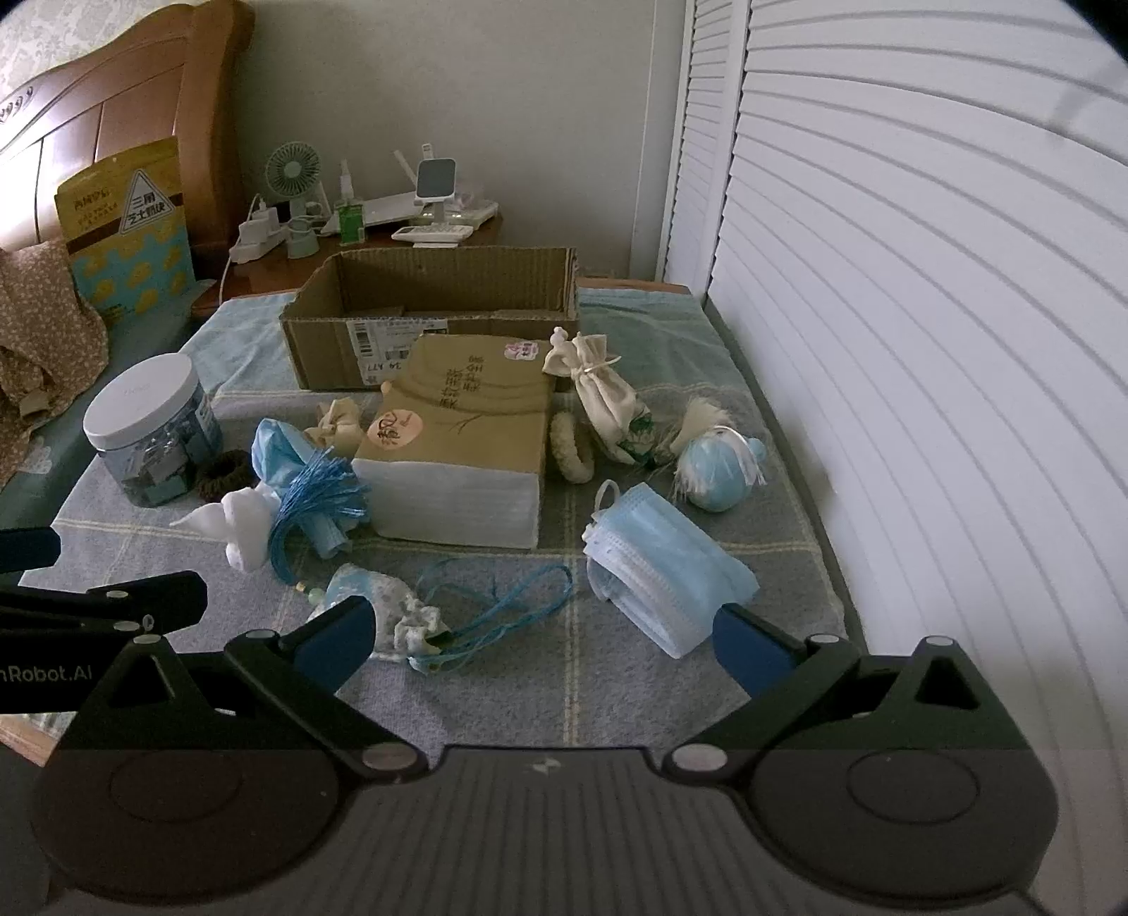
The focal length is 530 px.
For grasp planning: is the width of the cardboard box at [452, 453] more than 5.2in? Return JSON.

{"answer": false}

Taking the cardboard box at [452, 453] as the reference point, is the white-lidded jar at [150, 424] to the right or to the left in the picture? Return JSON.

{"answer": "left"}

